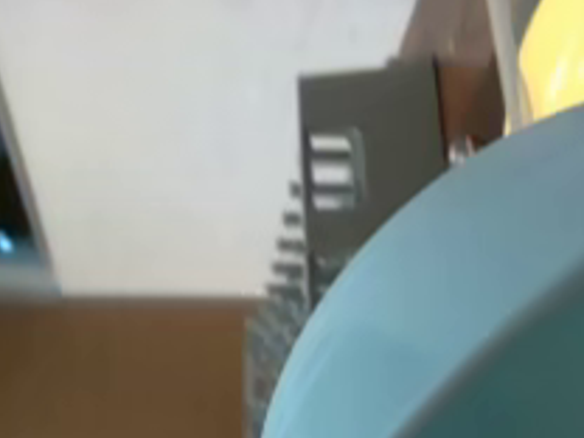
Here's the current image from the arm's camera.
### distance from camera to pixel x=341, y=138?
about 649 mm

### distance from camera to pixel x=161, y=290?
about 1237 mm

### distance from camera to pixel x=245, y=71?
about 827 mm

